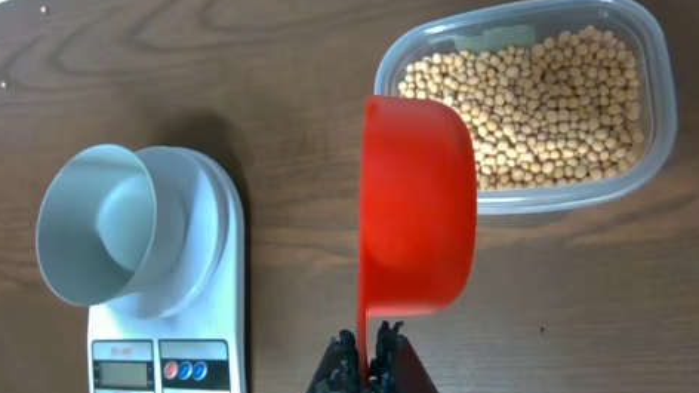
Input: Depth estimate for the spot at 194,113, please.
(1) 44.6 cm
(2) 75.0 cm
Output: 1
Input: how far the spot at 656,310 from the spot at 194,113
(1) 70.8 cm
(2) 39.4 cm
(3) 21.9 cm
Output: 2
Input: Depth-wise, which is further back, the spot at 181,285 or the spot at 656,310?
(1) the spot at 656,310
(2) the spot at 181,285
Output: 2
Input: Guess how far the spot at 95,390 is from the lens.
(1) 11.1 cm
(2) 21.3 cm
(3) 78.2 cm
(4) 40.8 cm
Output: 4
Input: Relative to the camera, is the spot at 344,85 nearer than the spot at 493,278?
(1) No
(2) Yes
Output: 1
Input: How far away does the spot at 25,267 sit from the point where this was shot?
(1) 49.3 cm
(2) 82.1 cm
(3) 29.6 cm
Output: 1
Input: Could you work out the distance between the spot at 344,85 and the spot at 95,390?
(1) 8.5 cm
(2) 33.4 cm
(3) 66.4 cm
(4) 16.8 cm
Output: 2
